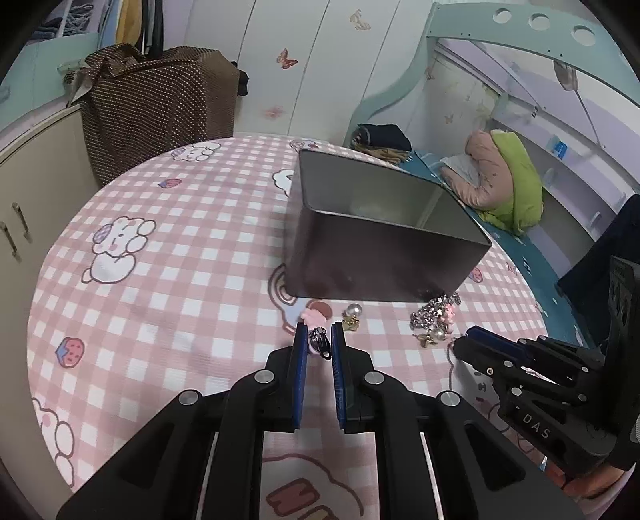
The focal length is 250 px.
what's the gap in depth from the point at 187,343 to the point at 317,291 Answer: 4.2 cm
